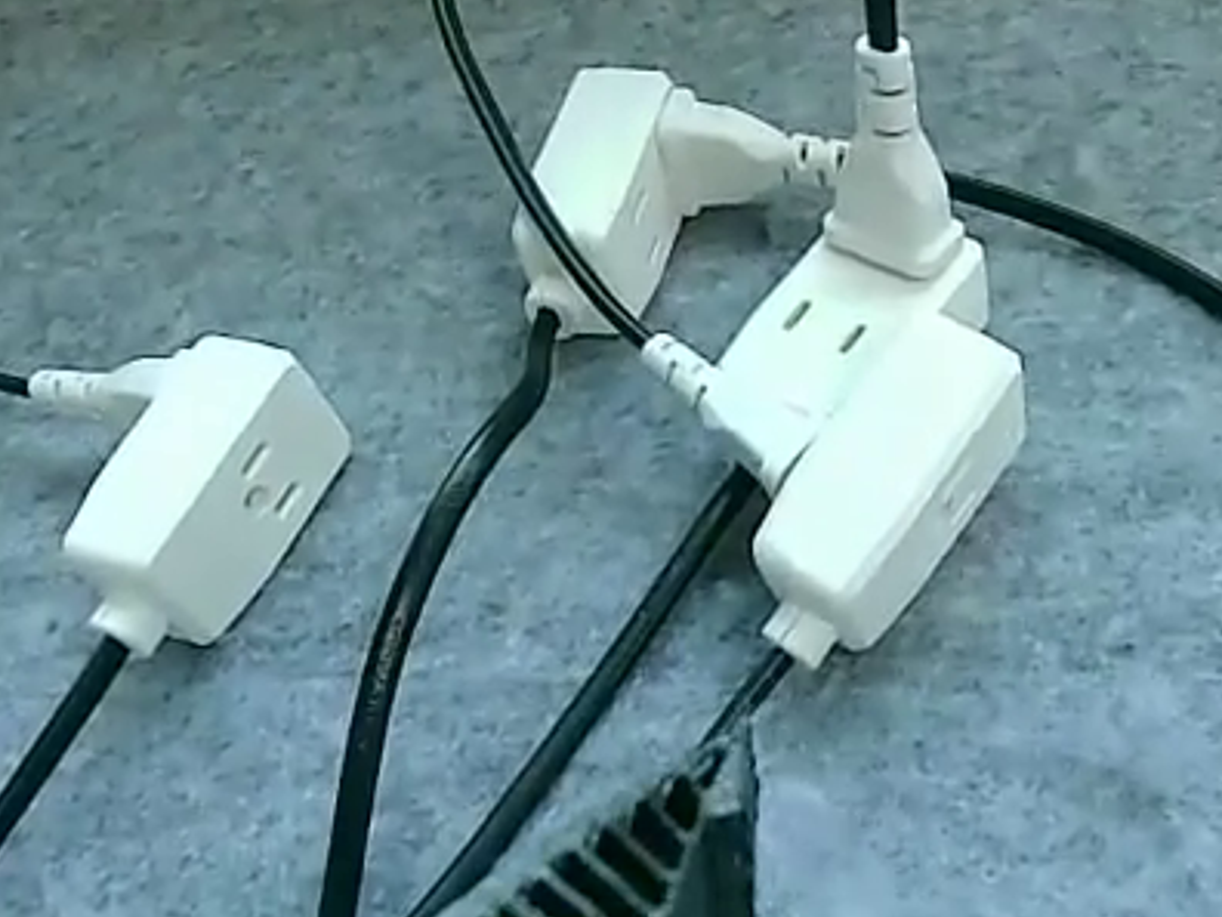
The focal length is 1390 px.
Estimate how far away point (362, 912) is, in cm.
20.9
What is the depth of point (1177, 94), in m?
0.28
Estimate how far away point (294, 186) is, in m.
0.31
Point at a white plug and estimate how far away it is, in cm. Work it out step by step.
Pixel: (195, 510)
Opposite edges: (110, 633), (289, 356)
Apparent span = √((289 - 110)² + (633 - 356)²) = 330 px
Actual span ≈ 5.4 cm
Depth = focal length × actual span / apparent span = 1390 × 5.4 / 330 = 22.7 cm
